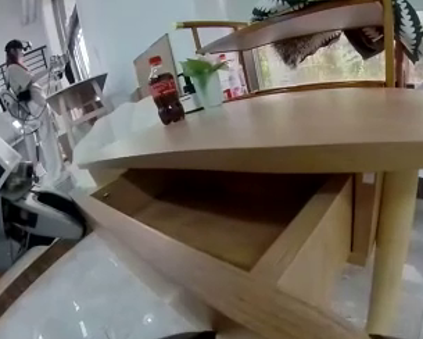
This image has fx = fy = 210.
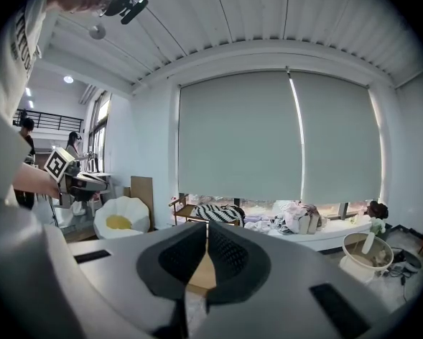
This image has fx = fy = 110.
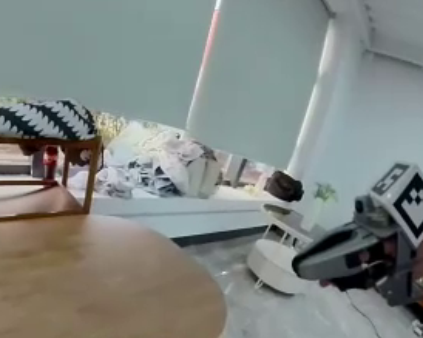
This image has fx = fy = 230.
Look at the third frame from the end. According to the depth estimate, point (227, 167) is 14.2 cm from the camera.
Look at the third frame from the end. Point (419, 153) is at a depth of 7.1 cm.
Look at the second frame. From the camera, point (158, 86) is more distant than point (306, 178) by 44.8 cm.
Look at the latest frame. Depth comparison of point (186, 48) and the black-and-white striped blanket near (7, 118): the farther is point (186, 48).
